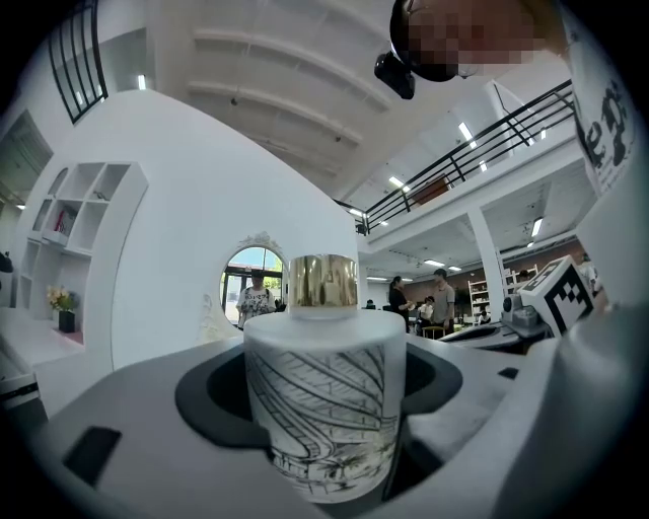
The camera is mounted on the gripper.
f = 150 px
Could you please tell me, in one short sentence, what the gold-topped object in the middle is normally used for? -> It is normally used for holding a liquid.
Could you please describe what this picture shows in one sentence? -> A white bottle with a gold cap and dark line artwork stands close to the camera in a bright white room with shelves, an upper-level railing and several people in the background.
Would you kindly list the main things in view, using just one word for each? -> Bottle, shelves, flowers, people, railing, lights
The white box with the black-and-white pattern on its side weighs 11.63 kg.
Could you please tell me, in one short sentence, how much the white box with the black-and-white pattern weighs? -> The box weighs 11.63 kg.
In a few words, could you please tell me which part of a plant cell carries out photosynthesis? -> The chloroplast
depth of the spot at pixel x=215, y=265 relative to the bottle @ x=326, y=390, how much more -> My estimate is 77.1 centimeters.
